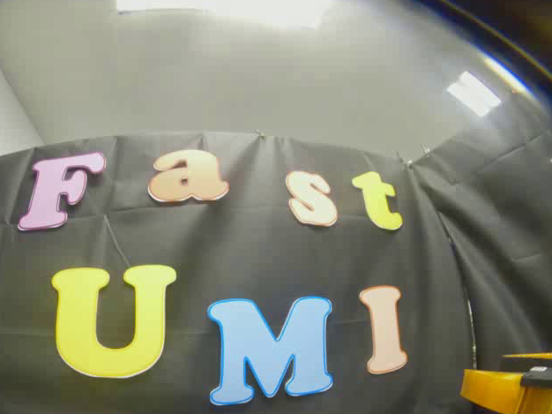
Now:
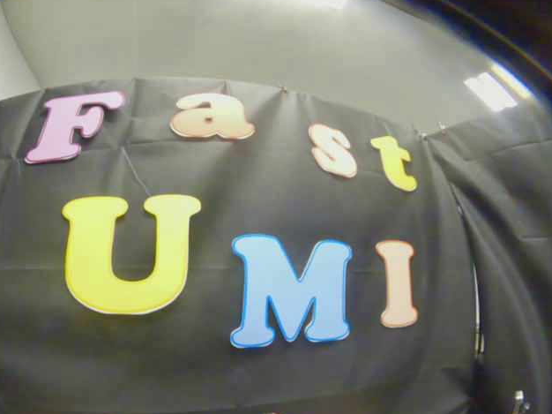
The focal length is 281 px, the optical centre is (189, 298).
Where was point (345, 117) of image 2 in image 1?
[325, 158]
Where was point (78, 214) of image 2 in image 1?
[65, 284]
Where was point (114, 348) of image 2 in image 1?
[102, 406]
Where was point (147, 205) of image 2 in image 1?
[126, 276]
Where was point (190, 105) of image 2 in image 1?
[166, 165]
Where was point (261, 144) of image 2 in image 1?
[237, 201]
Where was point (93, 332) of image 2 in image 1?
[84, 390]
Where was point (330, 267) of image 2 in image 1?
[308, 324]
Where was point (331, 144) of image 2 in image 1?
[310, 191]
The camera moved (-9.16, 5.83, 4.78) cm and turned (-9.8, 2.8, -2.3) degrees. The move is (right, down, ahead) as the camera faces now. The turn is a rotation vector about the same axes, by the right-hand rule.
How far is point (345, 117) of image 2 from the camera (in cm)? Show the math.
Same point in image 1: (325, 158)
Lens distortion: too large to triangulate
Depth by eye ≈ 76.0 cm
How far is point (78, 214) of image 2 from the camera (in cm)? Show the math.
Same point in image 1: (65, 284)
Lens distortion: too large to triangulate
Depth by eye ≈ 65.5 cm
